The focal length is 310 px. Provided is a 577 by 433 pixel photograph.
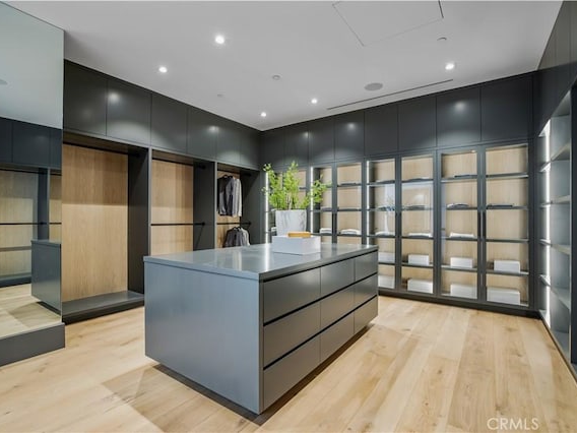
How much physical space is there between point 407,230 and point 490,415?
114 inches

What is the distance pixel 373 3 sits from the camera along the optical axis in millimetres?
2442

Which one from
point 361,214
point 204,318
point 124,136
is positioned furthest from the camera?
point 361,214

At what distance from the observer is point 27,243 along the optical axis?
2.60 metres

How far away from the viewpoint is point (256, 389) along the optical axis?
1.66 metres

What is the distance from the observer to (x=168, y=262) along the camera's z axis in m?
2.06

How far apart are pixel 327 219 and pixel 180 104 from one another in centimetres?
290

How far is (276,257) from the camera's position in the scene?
2.24 metres

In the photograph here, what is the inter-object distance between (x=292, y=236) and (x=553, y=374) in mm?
2161

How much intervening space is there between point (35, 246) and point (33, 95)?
1.29m

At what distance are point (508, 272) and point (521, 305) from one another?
15.2 inches

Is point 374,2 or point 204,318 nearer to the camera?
point 204,318

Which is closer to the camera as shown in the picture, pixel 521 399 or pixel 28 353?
pixel 521 399

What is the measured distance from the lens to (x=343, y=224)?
5.15 meters

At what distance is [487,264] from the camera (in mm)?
3910

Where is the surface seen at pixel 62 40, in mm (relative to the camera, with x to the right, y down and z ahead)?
(-2011, -1566, 2701)

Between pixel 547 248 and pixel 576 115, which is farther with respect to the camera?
pixel 547 248

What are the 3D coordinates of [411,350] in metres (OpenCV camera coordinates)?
(1.07, 1.16, 2.70)

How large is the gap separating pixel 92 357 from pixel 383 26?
3.74 meters

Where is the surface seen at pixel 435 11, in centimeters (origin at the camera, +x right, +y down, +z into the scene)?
(120, -168, 255)

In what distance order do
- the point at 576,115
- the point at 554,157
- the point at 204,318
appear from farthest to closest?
the point at 554,157 > the point at 576,115 > the point at 204,318

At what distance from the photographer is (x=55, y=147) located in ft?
8.98

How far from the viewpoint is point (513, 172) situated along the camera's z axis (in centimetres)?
384
